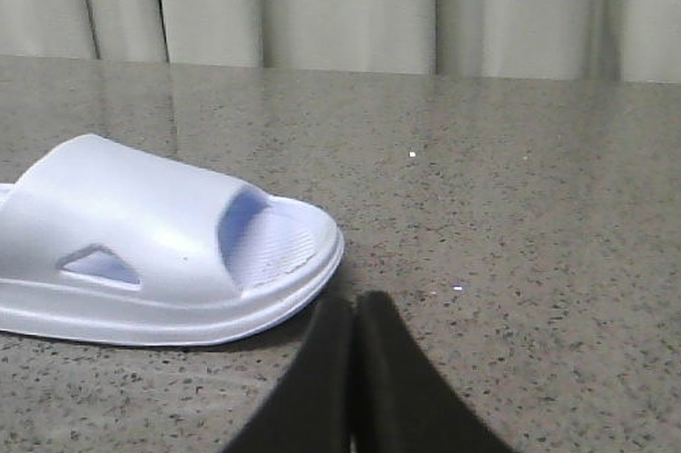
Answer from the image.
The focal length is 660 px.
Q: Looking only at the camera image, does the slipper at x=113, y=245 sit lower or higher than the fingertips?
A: Higher
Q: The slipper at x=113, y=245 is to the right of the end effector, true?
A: No
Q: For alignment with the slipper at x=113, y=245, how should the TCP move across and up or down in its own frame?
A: Left by 89 mm, then down by 45 mm
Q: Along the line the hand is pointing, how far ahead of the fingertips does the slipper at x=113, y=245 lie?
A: 126 mm
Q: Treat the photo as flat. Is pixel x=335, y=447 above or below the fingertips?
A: Below
